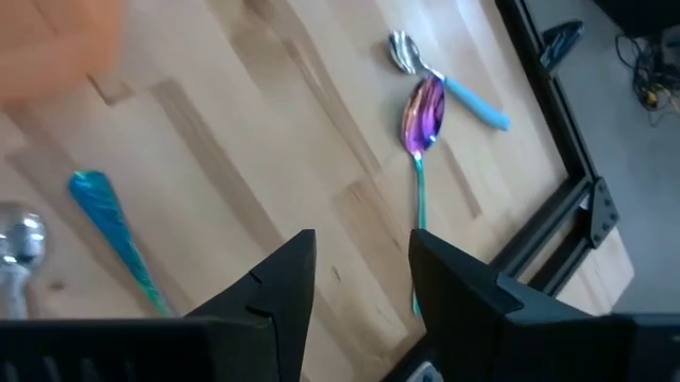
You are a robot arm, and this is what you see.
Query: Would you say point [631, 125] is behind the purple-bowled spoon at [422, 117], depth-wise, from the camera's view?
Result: yep
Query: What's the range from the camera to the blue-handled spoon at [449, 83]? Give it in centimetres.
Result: 31.8
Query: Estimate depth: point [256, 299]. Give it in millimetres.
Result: 63
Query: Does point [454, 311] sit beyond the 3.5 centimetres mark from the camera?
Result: yep
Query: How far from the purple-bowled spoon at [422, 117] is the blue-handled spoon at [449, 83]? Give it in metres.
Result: 0.056
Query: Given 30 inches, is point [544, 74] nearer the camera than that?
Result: yep
